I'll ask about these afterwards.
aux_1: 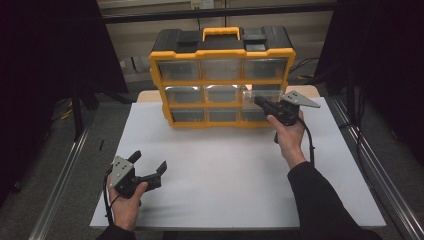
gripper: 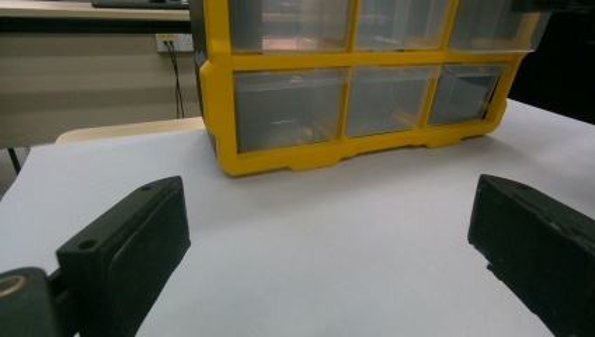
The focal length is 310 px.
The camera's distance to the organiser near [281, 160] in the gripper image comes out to 320mm.
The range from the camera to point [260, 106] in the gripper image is 299mm.
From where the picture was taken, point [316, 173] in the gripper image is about 333mm away.
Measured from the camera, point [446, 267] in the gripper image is 225mm away.
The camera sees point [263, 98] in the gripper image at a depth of 296mm.
